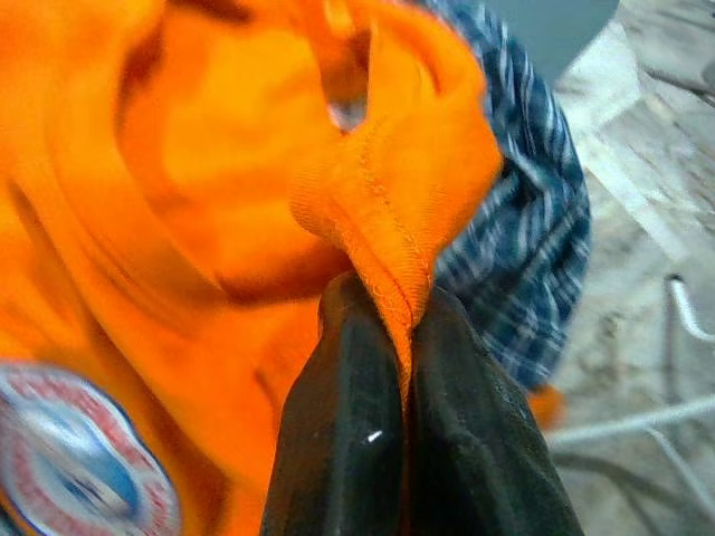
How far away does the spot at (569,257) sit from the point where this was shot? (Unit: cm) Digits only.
20.9
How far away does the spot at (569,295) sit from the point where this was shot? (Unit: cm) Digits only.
20.8
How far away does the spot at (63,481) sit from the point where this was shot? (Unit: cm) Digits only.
13.9
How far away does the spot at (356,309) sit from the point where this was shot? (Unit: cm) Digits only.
6.8
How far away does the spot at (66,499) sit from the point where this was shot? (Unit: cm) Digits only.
14.0
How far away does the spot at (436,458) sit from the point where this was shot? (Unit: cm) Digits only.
5.8
